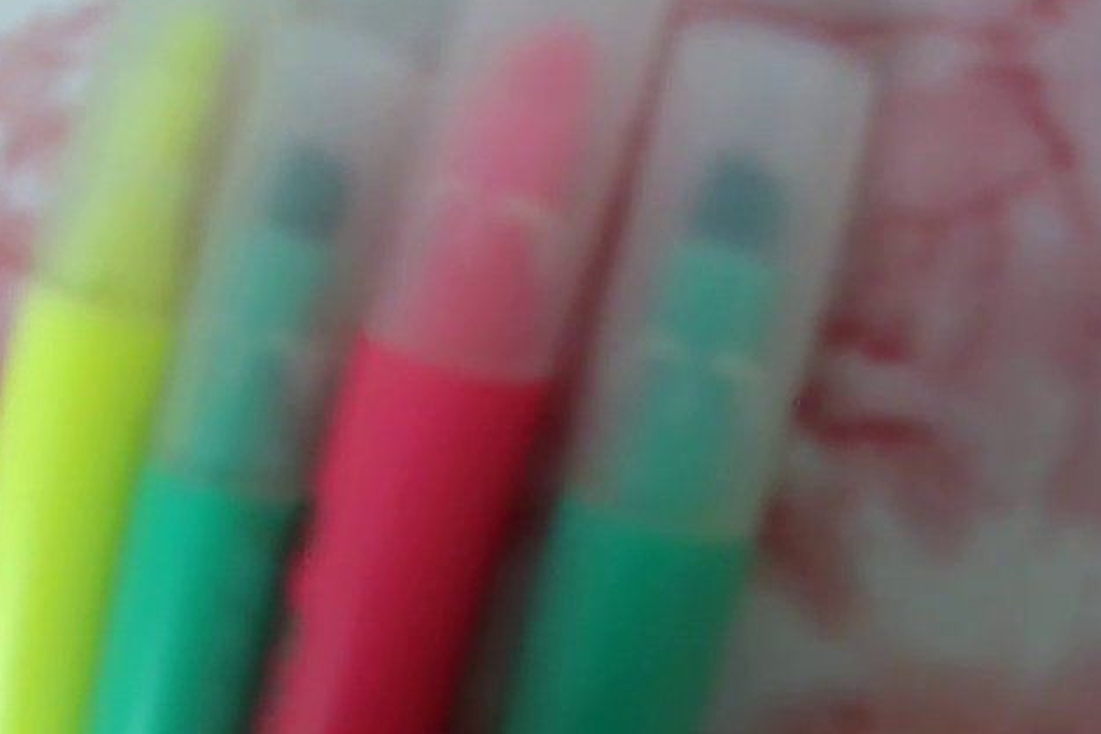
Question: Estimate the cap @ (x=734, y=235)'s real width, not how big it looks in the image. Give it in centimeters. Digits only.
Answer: 1.6

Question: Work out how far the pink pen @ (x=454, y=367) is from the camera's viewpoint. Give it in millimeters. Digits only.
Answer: 84

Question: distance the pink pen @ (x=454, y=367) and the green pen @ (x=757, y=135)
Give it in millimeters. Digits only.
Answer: 29

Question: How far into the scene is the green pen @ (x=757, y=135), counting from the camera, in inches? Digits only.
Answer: 3.4

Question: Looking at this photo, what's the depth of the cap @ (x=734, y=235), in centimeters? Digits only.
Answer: 8.6

